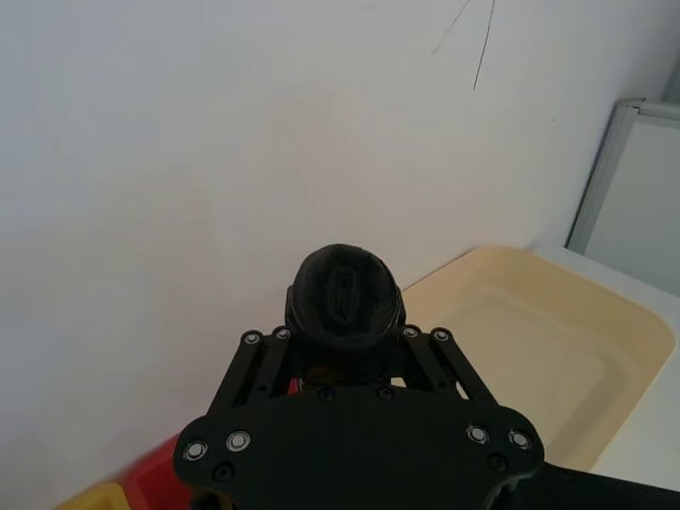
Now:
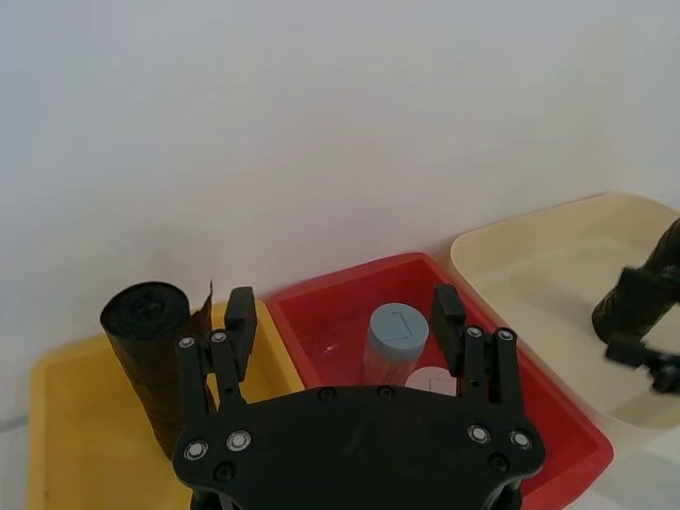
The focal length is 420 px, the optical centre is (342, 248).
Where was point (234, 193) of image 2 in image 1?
[18, 398]
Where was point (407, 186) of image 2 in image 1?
[251, 314]
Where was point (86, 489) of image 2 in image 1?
out of view
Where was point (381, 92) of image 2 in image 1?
[185, 241]
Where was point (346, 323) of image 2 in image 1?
hidden
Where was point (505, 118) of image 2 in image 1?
[341, 221]
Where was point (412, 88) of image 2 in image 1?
[222, 226]
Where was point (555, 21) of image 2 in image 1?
[362, 128]
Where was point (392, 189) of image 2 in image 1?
[234, 323]
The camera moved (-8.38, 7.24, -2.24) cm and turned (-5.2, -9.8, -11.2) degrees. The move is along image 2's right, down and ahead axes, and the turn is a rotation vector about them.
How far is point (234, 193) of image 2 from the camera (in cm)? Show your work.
In image 1: (18, 398)
Lens distortion: small
Without the rotation = (18, 398) rotated by (5.2, 9.8, 11.2) degrees = (109, 292)
Parallax in x = 109 - 234 = -125 px
Pixels from centre = 109 - 342 = -233 px
Depth = (focal length * move right - pixels from centre * move ahead) / parallax = (420 * (-8.38) - (-233) * (-2.24)) / (-125) = (-3519.6 - 521.92) / (-125) = -4041.52 / (-125) = 32.3 cm
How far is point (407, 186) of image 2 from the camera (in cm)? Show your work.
In image 1: (251, 314)
Lens distortion: small
Without the rotation = (251, 314) rotated by (5.2, 9.8, 11.2) degrees = (317, 263)
Parallax in x = 317 - 407 = -90 px
Pixels from centre = 317 - 342 = -25 px
Depth = (focal length * move right - pixels from centre * move ahead) / parallax = (420 * (-8.38) - (-25) * (-2.24)) / (-90) = (-3519.6 - 56) / (-90) = -3575.6 / (-90) = 39.7 cm
